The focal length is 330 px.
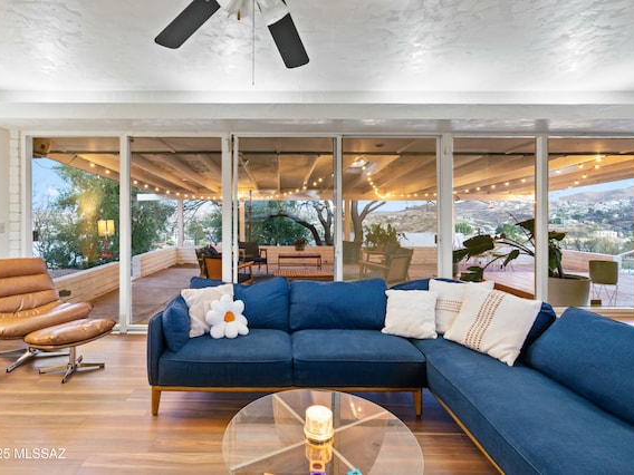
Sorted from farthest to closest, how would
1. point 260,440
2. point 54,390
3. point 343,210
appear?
1. point 343,210
2. point 54,390
3. point 260,440

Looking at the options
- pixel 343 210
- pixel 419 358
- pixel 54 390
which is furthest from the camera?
pixel 343 210

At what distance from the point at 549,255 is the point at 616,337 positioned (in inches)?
114

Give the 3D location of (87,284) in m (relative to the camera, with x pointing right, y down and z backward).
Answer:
(-3.06, 0.64, -4.45)

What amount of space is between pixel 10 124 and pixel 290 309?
3.87 m

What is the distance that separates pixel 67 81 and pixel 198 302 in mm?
2772

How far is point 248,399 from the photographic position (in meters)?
2.55

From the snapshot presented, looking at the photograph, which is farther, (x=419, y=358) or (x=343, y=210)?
(x=343, y=210)

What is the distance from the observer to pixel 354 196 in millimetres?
4155

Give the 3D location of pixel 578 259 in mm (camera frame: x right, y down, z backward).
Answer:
(3537, 295, -4283)

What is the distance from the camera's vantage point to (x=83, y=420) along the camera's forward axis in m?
2.28

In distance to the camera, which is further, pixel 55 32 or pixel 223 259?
pixel 223 259

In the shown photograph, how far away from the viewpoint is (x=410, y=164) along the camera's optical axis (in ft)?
13.7

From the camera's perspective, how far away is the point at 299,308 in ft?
9.44

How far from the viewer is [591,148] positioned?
13.7 feet

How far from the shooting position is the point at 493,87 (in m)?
3.42

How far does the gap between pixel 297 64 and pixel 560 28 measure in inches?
80.4

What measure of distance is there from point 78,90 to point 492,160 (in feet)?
16.4

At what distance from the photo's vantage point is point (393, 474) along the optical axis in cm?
132

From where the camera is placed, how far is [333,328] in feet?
9.27

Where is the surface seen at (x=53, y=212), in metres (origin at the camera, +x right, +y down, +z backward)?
(-3.36, -0.32, -4.26)

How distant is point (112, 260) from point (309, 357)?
3323 mm

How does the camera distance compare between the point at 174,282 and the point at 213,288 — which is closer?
the point at 213,288
